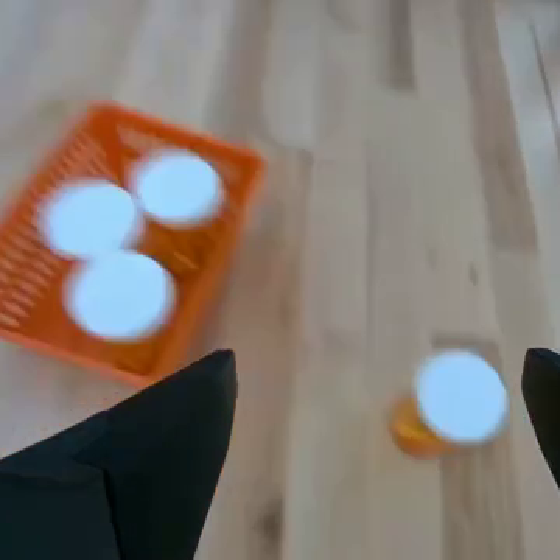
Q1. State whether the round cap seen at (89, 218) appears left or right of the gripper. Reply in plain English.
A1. Relative to the end effector, the round cap seen at (89, 218) falls on the left.

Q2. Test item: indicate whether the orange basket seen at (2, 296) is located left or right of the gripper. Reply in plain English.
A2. To line up with the orange basket seen at (2, 296), the gripper must shift left.

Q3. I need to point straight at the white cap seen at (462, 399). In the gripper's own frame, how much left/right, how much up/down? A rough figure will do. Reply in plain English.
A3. Aligning the claw with the white cap seen at (462, 399) in the gripper frame takes 5 centimeters right and 8 centimeters down.

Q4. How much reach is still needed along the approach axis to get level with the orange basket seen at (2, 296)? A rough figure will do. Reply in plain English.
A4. Measured along the approach axis, the fingertips are short of the orange basket seen at (2, 296) by 15 centimeters.

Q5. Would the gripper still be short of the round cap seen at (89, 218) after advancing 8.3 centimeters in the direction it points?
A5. Yes.

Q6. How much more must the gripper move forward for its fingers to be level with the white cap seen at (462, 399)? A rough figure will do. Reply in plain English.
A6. Along where the gripper points, the separation between its tips and the white cap seen at (462, 399) is 11 centimeters.

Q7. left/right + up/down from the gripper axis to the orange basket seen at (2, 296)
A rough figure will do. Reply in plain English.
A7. The sideways and vertical offset from the gripper's axis to the orange basket seen at (2, 296) is 19 centimeters left and 4 centimeters down.

